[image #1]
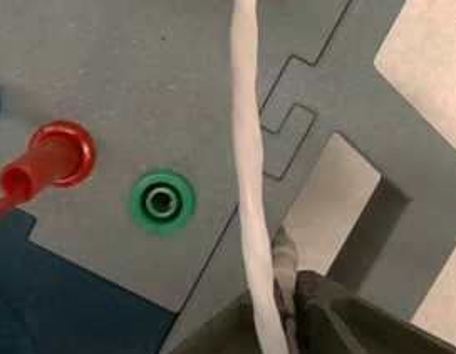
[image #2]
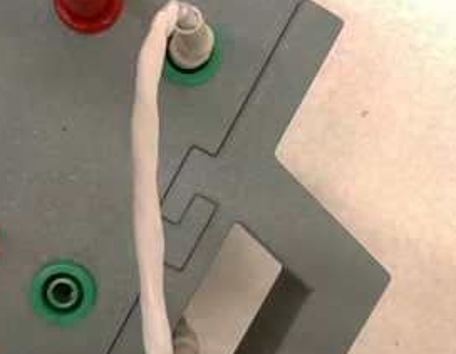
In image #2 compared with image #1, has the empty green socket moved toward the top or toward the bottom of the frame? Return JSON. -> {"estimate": "toward the bottom"}
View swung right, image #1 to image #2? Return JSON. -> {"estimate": "yes"}
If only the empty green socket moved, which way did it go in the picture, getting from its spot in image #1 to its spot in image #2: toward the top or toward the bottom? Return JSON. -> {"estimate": "toward the bottom"}
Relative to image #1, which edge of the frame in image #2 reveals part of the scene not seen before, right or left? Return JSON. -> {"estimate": "right"}
